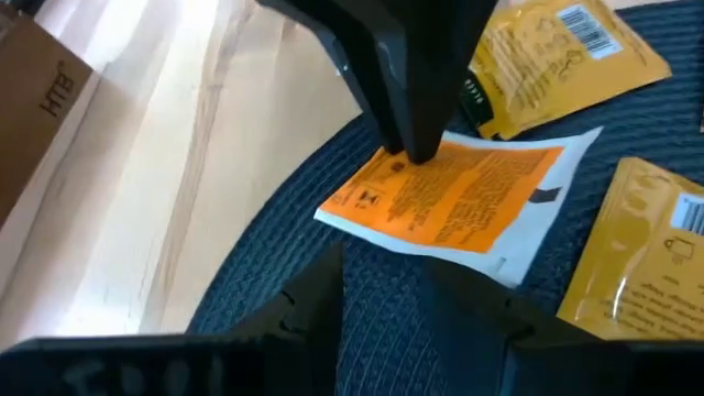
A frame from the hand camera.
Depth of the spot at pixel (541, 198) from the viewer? about 10.6cm
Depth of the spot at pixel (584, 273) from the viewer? about 11.2cm
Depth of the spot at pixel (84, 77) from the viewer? about 25.8cm
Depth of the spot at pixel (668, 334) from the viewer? about 9.9cm
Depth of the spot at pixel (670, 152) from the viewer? about 12.5cm
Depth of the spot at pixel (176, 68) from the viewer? about 23.4cm
